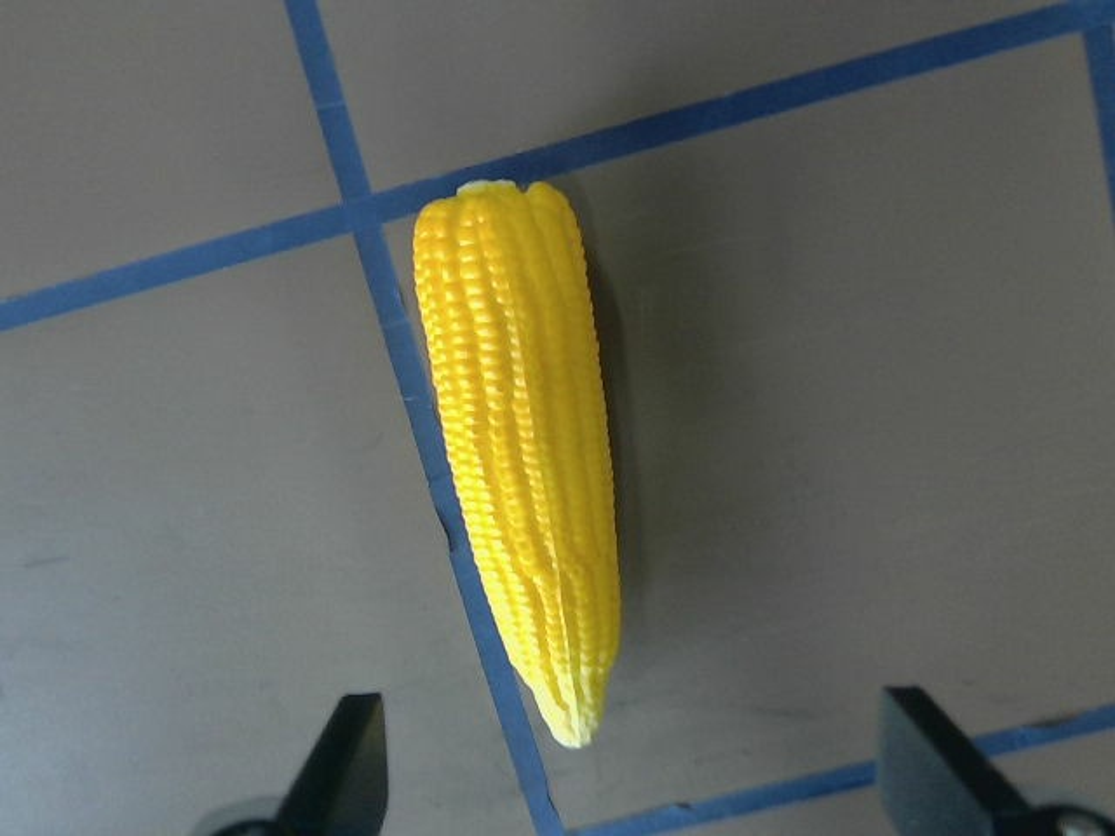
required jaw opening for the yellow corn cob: 48 mm
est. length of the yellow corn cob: 182 mm
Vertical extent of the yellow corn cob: 46 mm
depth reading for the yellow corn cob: 223 mm
